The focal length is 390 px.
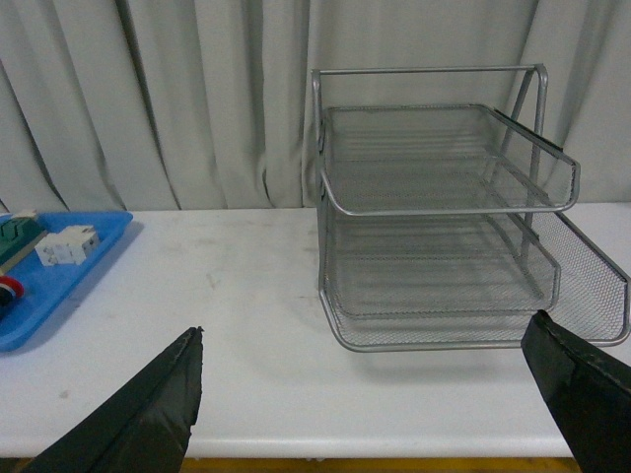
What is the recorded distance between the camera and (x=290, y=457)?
0.344 metres

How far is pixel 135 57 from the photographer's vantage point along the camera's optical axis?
60.6cm

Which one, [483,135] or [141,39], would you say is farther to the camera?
[483,135]

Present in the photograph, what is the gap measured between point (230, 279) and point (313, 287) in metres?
0.123

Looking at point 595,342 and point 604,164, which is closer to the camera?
point 595,342

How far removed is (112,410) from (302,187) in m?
0.662

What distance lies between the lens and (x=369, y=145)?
683mm

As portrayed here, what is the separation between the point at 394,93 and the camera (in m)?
0.645

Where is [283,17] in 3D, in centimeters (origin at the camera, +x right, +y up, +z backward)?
(-4.6, 31.8, -55.2)

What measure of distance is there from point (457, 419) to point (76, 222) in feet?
2.279

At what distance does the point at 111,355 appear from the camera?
44.8 cm

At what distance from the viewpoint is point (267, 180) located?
711mm

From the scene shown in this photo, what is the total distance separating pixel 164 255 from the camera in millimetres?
630

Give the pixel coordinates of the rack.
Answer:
(444, 211)

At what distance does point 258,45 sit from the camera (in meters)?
0.583

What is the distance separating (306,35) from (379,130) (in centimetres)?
19.2

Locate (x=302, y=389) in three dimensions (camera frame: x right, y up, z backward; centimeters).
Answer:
(-1.4, -15.2, -40.0)
